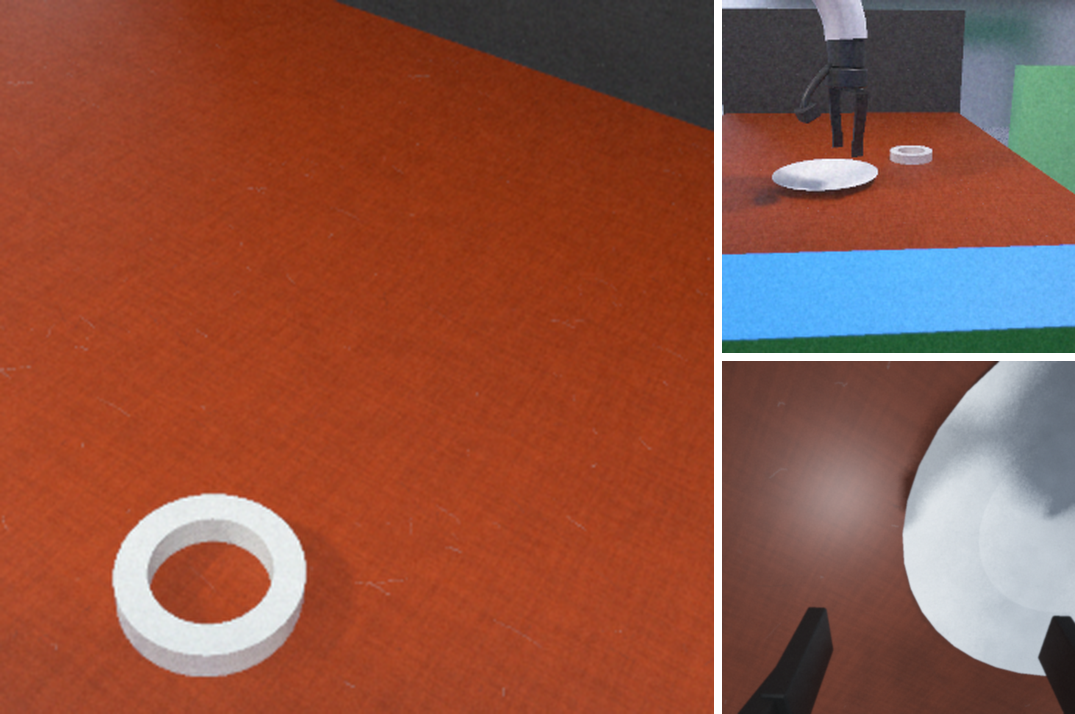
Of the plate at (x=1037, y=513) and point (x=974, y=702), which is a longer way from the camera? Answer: point (x=974, y=702)
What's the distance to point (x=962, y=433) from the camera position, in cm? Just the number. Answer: 13.1
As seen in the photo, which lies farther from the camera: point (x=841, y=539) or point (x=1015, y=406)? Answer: point (x=841, y=539)
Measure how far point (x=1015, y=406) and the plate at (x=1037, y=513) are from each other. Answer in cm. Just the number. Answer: 6.7
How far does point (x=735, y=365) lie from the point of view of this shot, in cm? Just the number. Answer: 14.0
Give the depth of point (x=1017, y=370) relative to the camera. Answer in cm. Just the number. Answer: 11.7
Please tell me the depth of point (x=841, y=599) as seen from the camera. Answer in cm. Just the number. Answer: 20.3
